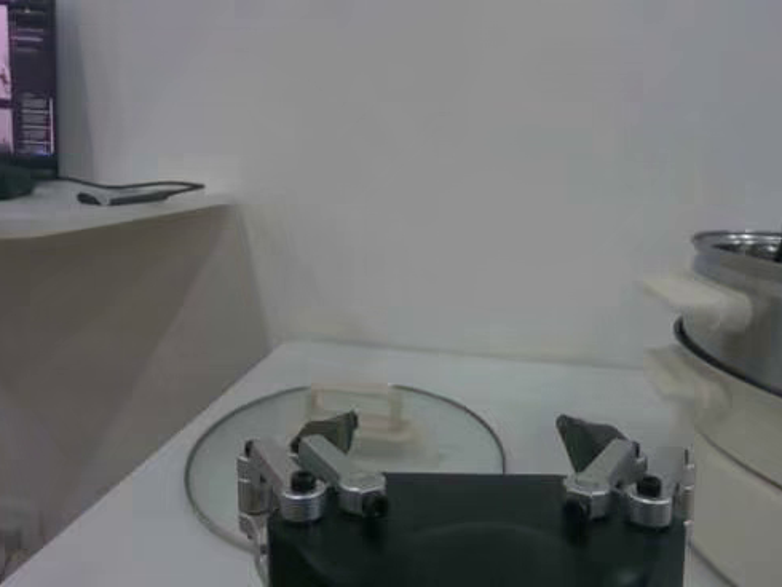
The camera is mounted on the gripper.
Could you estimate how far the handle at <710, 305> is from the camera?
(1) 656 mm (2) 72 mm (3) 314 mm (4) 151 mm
3
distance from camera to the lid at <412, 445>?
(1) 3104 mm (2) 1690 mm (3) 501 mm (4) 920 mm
3
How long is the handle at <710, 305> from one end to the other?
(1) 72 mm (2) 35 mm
1
